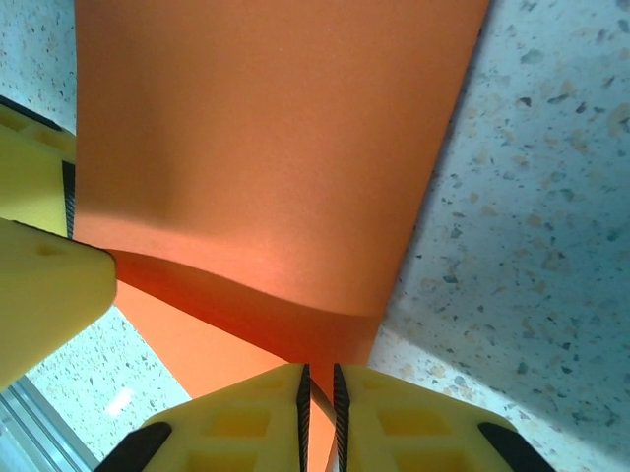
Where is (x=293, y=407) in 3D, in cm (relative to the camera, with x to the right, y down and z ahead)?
(-0.4, 3.0, 6.8)

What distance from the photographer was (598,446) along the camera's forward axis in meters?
0.09

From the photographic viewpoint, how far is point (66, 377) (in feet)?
0.79

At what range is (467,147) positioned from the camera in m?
0.09

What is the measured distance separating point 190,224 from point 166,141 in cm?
2.5

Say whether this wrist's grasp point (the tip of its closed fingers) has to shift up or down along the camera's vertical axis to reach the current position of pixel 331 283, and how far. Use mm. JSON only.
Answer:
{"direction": "up", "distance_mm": 22}

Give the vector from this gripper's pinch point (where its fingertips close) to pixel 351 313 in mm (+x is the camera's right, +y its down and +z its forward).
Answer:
(9, -14, 15)

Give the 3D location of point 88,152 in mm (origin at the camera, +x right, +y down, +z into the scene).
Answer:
(-72, -28, 121)

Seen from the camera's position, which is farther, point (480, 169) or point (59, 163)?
point (59, 163)

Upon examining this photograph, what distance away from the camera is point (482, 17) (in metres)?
0.08

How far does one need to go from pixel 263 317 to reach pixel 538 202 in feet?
0.26

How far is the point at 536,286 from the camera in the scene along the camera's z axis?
8.5 centimetres

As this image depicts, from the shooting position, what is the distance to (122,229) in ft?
0.41

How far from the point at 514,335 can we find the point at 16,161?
0.14 metres

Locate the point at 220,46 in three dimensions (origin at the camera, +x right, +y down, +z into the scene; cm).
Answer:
(-2.6, -5.1, 10.2)

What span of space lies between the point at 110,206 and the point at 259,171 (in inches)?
2.12

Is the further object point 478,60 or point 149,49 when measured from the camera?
point 149,49

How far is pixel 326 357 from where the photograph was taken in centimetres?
11.6

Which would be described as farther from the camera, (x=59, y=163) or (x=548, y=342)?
(x=59, y=163)

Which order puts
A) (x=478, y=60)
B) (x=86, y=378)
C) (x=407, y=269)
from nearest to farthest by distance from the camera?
(x=478, y=60)
(x=407, y=269)
(x=86, y=378)

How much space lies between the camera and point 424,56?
8.3 centimetres

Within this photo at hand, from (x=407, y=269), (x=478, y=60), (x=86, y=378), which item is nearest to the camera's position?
(x=478, y=60)

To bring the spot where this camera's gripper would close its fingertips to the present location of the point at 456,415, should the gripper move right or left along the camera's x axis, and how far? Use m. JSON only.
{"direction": "right", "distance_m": 0.022}

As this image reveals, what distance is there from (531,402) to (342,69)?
9.1 centimetres

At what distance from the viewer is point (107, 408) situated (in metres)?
0.22

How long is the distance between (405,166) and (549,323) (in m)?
0.05

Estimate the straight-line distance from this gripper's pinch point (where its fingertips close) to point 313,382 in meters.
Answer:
0.03
